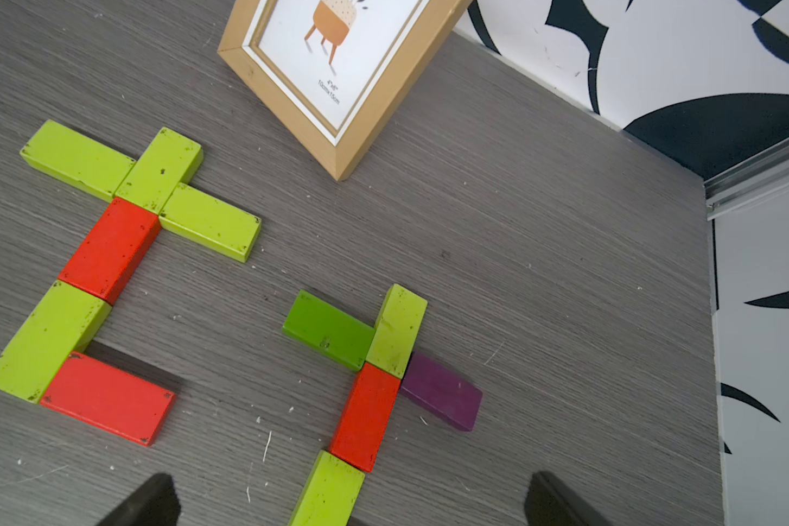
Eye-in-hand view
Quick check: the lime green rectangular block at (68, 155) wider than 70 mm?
No.
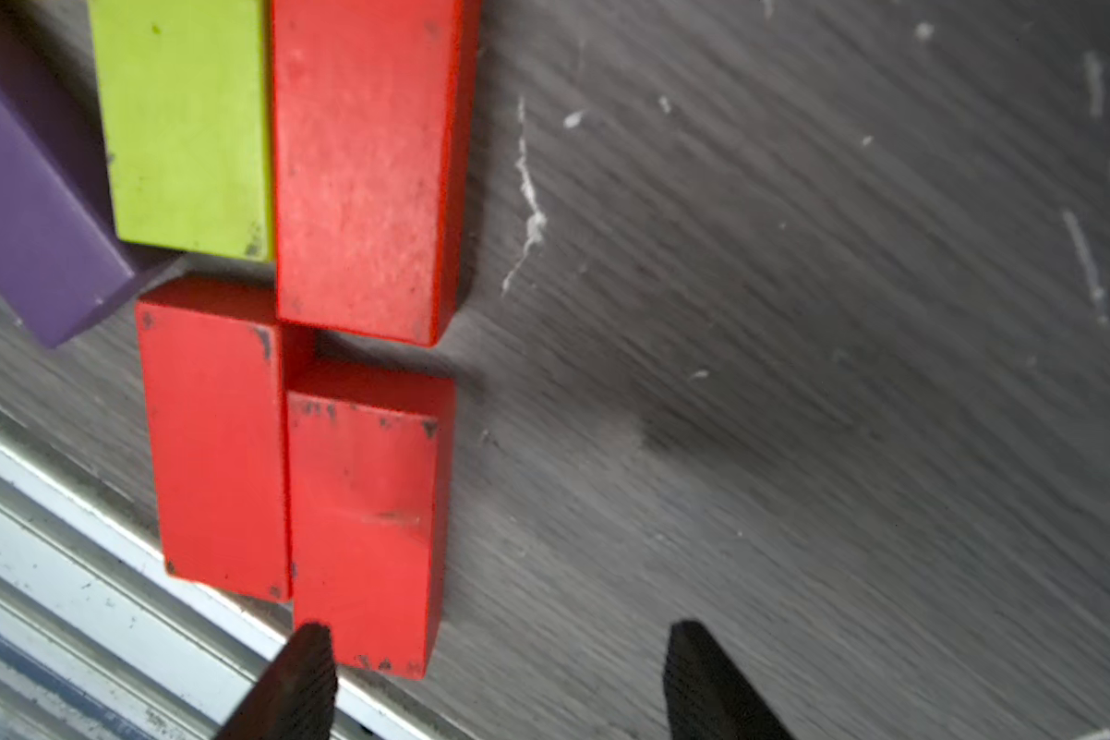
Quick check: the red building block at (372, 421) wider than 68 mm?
No.
